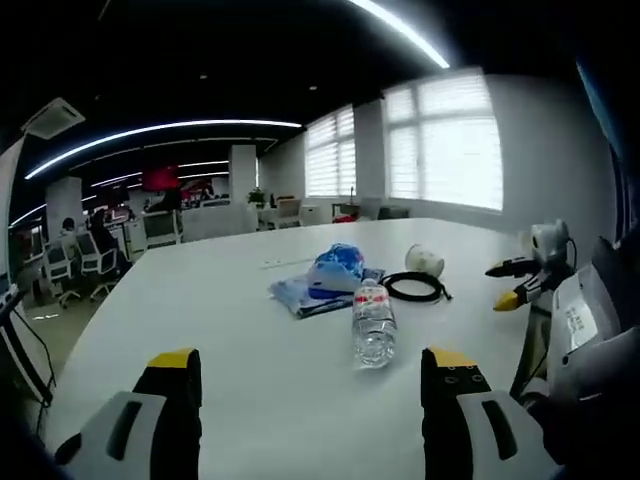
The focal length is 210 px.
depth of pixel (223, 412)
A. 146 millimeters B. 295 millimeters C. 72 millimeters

A

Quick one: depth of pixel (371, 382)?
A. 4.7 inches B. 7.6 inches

B

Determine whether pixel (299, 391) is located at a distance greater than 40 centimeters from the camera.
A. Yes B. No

B

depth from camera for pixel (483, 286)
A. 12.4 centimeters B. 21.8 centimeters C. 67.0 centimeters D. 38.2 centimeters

D

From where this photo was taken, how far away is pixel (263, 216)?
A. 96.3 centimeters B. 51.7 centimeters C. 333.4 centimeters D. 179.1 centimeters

C

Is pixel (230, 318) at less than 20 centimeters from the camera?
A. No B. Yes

A

